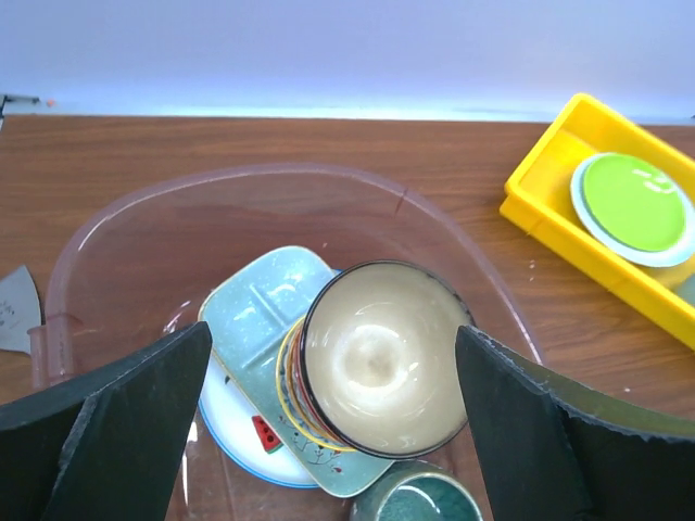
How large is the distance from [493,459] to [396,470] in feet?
0.892

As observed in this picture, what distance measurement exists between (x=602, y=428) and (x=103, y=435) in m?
0.091

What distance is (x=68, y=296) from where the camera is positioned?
0.953 ft

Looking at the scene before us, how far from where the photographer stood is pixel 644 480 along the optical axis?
0.055m

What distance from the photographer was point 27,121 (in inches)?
20.96

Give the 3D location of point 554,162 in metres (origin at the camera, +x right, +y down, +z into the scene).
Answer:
(0.303, -0.154, 0.637)

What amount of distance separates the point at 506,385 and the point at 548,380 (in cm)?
1.0

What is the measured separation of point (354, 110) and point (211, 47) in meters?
0.211

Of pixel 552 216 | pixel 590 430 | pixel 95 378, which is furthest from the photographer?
pixel 552 216

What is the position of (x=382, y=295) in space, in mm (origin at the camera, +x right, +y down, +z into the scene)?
(21, 23, 311)

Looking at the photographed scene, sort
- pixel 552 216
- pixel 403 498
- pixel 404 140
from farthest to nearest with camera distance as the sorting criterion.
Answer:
1. pixel 404 140
2. pixel 552 216
3. pixel 403 498

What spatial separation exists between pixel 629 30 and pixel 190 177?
24.48 inches

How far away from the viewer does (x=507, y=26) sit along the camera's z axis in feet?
1.803

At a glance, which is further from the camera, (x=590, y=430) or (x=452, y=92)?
(x=452, y=92)

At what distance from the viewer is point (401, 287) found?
309mm

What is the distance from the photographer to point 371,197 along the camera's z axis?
378mm

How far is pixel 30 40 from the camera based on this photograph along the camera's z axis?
491 mm

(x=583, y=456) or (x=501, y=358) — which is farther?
(x=501, y=358)

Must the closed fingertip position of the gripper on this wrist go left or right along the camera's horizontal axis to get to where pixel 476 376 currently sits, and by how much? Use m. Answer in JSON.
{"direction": "right", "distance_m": 0.044}

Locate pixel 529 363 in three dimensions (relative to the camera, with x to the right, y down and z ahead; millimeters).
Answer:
(44, 25, 107)

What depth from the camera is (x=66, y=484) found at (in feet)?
0.239

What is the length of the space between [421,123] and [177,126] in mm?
346

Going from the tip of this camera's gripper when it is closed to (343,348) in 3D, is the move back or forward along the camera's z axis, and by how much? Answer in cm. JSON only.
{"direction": "forward", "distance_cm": 17.3}

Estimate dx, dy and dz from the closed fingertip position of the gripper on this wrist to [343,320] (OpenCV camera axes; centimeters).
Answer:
(0.0, 1.7, 16.0)

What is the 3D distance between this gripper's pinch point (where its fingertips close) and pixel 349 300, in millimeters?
153

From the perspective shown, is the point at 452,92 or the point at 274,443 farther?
the point at 452,92

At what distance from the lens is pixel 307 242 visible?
0.438 metres
